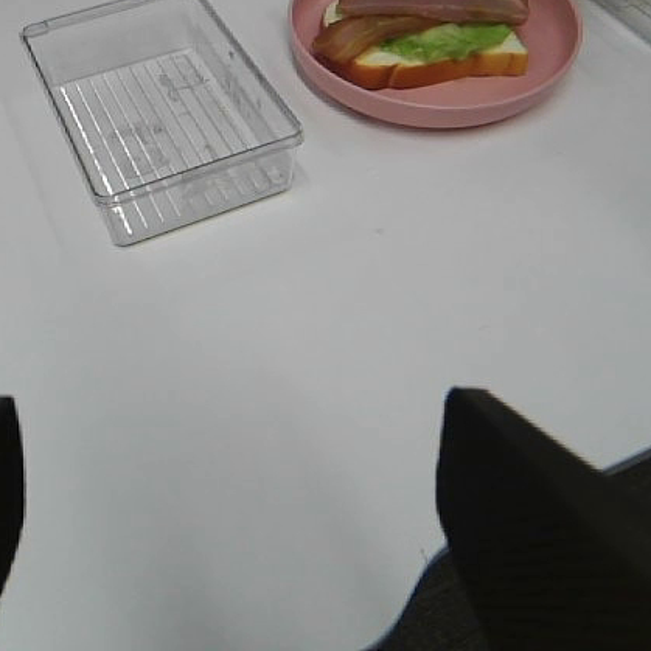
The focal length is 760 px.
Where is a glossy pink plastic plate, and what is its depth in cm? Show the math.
Position in the image: (463, 103)
Edges: (292, 34), (580, 34)
Size in pixels = 580 − 292 = 288 px
Real size ≈ 20.2 cm
Distance = focal length × real size ÷ size in pixels = 760 × 20.2 ÷ 288 = 53.3 cm
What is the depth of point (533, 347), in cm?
41.3
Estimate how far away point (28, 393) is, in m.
0.407
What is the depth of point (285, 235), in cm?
47.2
